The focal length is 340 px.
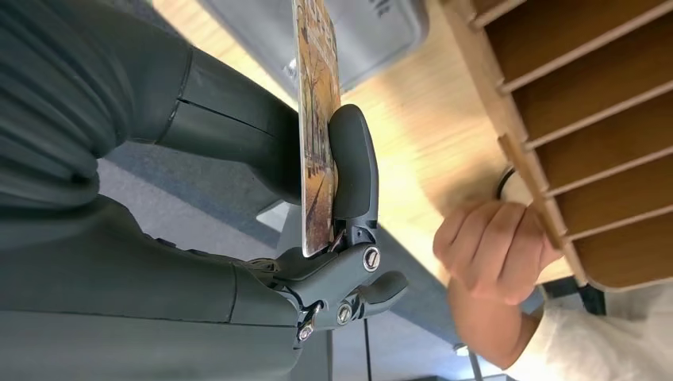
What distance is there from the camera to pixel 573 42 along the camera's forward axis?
0.12m

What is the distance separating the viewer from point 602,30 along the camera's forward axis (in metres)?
0.11

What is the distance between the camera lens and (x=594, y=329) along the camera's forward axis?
483 mm

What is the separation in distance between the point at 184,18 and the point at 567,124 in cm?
19.2

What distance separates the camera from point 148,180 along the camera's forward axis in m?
1.37

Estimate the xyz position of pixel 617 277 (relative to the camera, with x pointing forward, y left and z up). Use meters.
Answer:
(0.153, -0.127, -0.037)

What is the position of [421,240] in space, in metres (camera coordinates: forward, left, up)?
(0.387, -0.097, -0.052)

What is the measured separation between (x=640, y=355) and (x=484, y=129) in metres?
0.45

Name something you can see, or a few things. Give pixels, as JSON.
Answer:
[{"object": "printed rectangular ID card", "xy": [317, 120]}]

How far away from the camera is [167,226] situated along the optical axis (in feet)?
5.36

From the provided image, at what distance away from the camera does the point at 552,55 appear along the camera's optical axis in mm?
117

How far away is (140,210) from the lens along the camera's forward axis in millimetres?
1526

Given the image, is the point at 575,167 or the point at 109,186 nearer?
the point at 575,167

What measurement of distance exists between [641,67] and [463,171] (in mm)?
183

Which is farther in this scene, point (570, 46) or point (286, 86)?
point (286, 86)

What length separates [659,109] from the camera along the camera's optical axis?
13.1 cm

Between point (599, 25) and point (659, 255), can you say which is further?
point (659, 255)

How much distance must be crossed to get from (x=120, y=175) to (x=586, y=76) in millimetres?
1536
